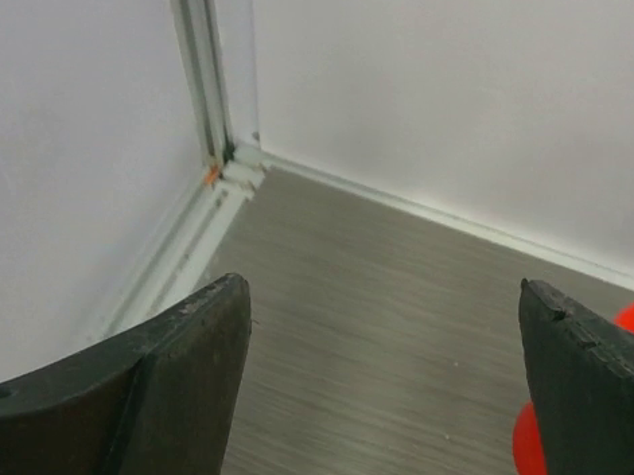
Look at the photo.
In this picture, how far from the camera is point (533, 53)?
About 18.3 in
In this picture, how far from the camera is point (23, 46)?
About 15.9 in
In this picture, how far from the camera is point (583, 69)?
About 18.0 in
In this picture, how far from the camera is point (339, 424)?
About 21.7 in
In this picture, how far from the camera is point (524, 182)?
About 23.4 in
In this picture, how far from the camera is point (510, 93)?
About 20.0 in
